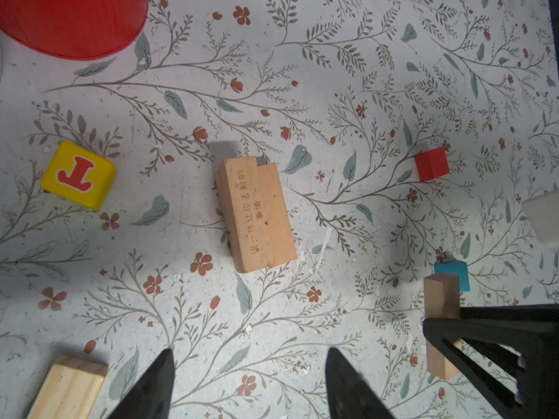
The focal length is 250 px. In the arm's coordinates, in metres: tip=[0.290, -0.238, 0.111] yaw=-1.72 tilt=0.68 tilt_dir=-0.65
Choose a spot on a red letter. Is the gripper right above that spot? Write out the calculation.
Red letter: at (73, 180)
Where the gripper would land: (198, 310)
Offset right in the image ≈ -0.080 m
Offset up in the image ≈ 0.079 m
Image right, in the arm's axes = (cos(yaw), sin(yaw)) = (cos(-1.72), sin(-1.72)) = (-0.149, -0.989)
Image up, in the arm's axes = (-sin(yaw), cos(yaw)) = (0.989, -0.149)
Move = offset right × image right + offset up × image up = -0.080 × (-0.149, -0.989) + 0.079 × (0.989, -0.149) = (0.090, 0.067) m
Goal = tip + move = (0.290, -0.238) + (0.090, 0.067) = (0.380, -0.171) m
Length of the move = √(0.090² + 0.067²) = 0.112 m
Lined up (within 0.02 m)? 0.112 ≥ 0.02, so no
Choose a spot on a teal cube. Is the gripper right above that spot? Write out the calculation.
Teal cube: at (454, 266)
Where the gripper would land: (198, 310)
Offset right in the image ≈ 0.280 m
Offset up in the image ≈ 0.026 m
Image right, in the arm's axes = (cos(yaw), sin(yaw)) = (cos(-1.72), sin(-1.72)) = (-0.149, -0.989)
Image up, in the arm's axes = (-sin(yaw), cos(yaw)) = (0.989, -0.149)
Move = offset right × image right + offset up × image up = 0.280 × (-0.149, -0.989) + 0.026 × (0.989, -0.149) = (-0.016, -0.281) m
Goal = tip + move = (0.290, -0.238) + (-0.016, -0.281) = (0.274, -0.519) m
Length of the move = √((-0.016)² + (-0.281)²) = 0.281 m
Lined up (within 0.02 m)? 0.281 ≥ 0.02, so no
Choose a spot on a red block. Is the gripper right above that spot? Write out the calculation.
Red block: at (431, 161)
Where the gripper would land: (198, 310)
Offset right in the image ≈ 0.248 m
Offset up in the image ≈ 0.133 m
Image right, in the arm's axes = (cos(yaw), sin(yaw)) = (cos(-1.72), sin(-1.72)) = (-0.149, -0.989)
Image up, in the arm's axes = (-sin(yaw), cos(yaw)) = (0.989, -0.149)
Move = offset right × image right + offset up × image up = 0.248 × (-0.149, -0.989) + 0.133 × (0.989, -0.149) = (0.095, -0.265) m
Goal = tip + move = (0.290, -0.238) + (0.095, -0.265) = (0.385, -0.503) m
Length of the move = √(0.095² + (-0.265)²) = 0.282 m
Lined up (within 0.02 m)? 0.282 ≥ 0.02, so no
